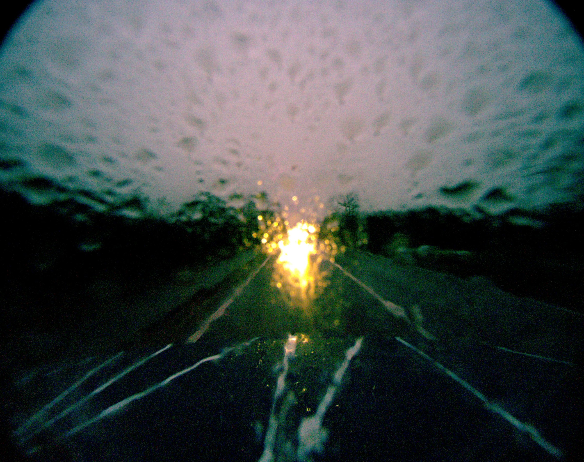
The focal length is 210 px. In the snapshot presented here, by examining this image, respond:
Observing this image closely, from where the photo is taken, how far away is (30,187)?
34676mm

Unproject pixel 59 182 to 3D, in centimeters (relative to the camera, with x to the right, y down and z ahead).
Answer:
(-4918, -1056, 4310)

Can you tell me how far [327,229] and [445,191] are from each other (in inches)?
2288

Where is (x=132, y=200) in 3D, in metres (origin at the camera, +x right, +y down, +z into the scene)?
(-51.04, -10.53, 65.25)

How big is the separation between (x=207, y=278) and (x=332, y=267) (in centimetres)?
543

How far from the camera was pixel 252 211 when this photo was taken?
2118 inches

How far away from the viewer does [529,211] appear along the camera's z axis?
37.4 metres

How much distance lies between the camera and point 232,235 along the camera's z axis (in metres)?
21.6

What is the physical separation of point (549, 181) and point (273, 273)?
2919cm

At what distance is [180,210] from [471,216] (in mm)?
77553

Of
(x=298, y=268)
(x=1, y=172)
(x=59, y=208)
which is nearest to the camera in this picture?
(x=298, y=268)

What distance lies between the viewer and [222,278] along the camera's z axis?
8.37 m

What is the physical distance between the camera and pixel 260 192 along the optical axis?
5694cm

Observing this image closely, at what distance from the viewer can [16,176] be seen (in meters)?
33.8

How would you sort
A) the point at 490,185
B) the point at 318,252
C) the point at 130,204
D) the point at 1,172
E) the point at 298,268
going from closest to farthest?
the point at 490,185
the point at 298,268
the point at 318,252
the point at 1,172
the point at 130,204

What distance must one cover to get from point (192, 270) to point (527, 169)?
16814 millimetres

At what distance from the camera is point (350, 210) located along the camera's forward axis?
36389 millimetres

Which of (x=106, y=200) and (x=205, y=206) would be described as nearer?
(x=106, y=200)

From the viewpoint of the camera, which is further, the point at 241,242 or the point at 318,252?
the point at 241,242

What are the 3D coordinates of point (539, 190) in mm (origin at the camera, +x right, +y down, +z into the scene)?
(21289, -3727, 17724)

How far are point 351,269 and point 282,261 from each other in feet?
13.6

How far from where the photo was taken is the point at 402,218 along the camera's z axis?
159ft
